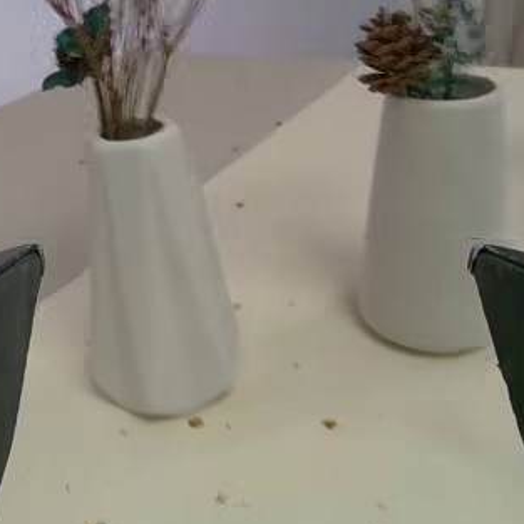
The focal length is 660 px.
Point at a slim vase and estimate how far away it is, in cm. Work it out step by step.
Location: (163, 355)
Edge pixels: (92, 268), (221, 268)
Apparent size = 221 − 92 = 129 px
Actual size ≈ 6.0 cm
Distance = focal length × actual size ÷ apparent size = 660 × 6.0 ÷ 129 = 30.7 cm
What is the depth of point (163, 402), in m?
0.32
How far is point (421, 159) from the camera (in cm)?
30.7
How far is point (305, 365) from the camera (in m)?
0.35
